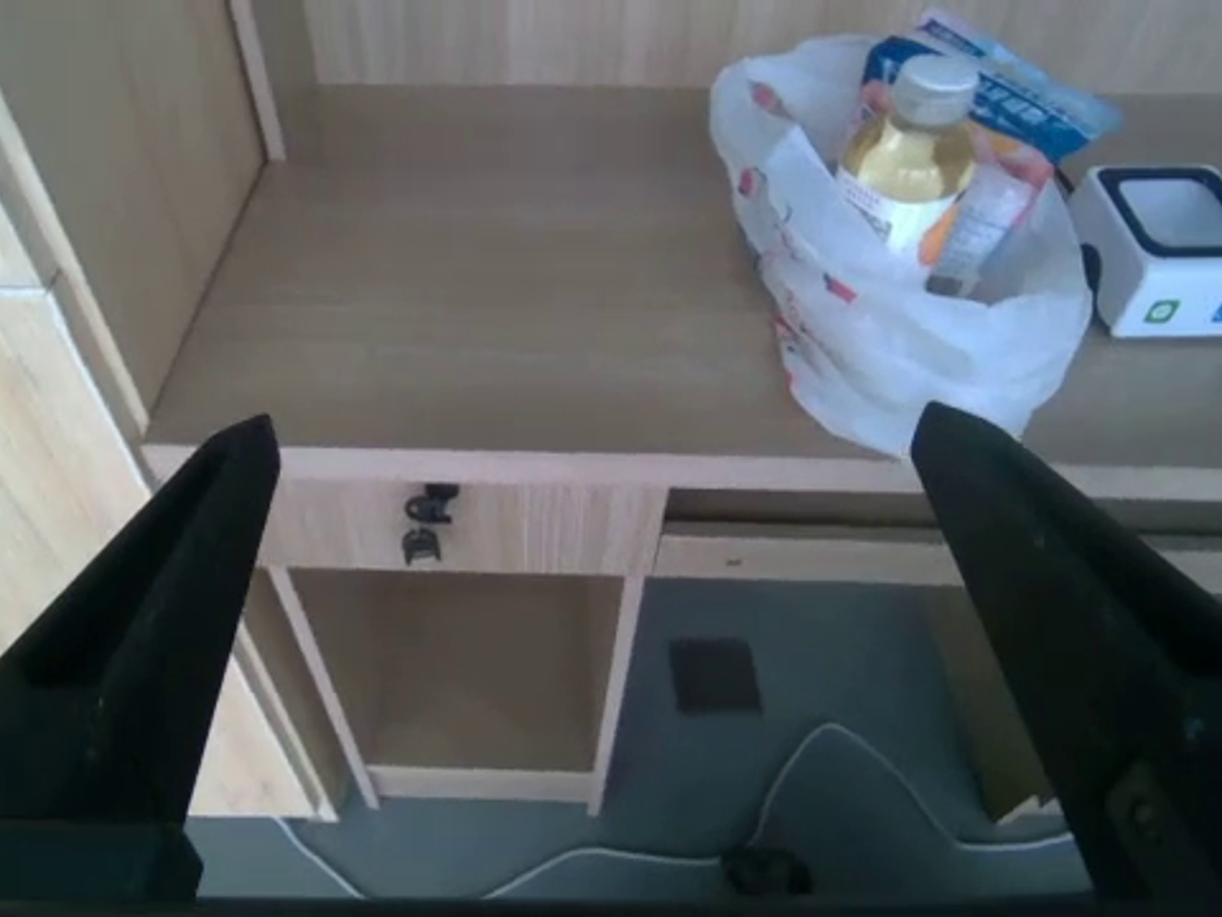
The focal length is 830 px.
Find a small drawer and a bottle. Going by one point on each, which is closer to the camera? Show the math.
Small drawer: pixel (523, 531), depth ≈ 56.1 cm
Bottle: pixel (907, 161), depth ≈ 44.6 cm
Compare the depths: 44.6 < 56.1
Closer: bottle
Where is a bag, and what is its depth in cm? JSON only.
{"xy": [889, 347], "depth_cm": 45.4}
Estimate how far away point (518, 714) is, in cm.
96.9
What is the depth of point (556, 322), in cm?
56.1
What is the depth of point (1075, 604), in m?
0.092
